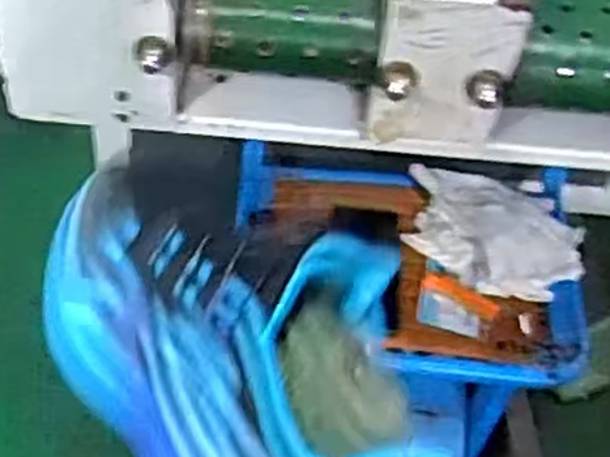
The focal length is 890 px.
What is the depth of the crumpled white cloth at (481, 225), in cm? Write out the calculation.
Opposite edges: (421, 211), (582, 276)
Real span ≈ 19.0 cm
Span in the image = sqrt((582 - 421)^2 + (276 - 211)^2) = 174 px
Depth = focal length * real span / span in the image = 890 * 19.0 / 174 = 97.2 cm
